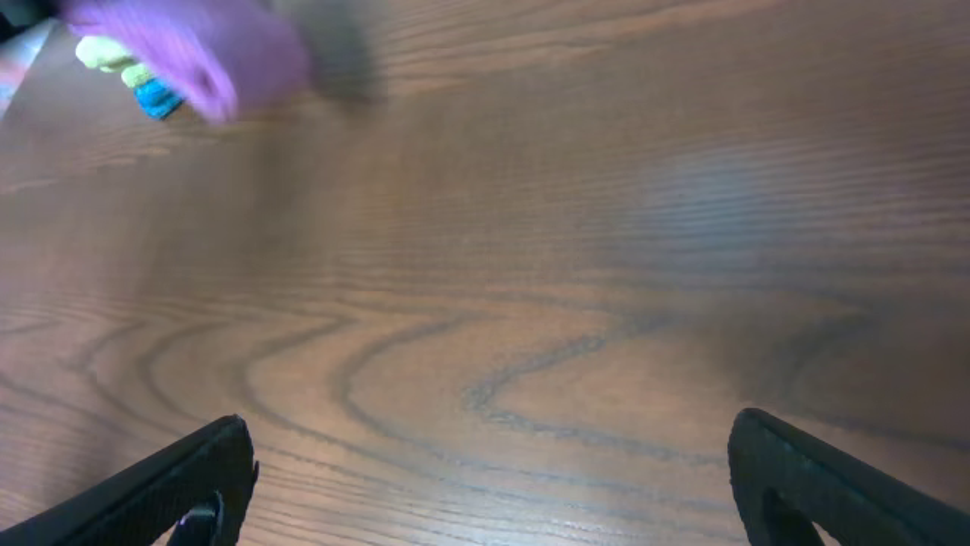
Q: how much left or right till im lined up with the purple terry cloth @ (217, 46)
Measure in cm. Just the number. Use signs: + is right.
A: -15.9
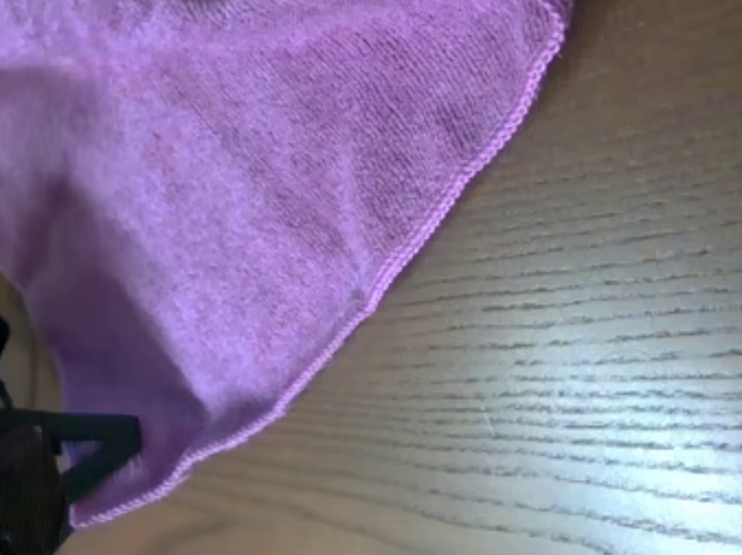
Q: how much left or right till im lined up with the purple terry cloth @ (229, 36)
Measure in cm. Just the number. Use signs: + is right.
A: -5.0
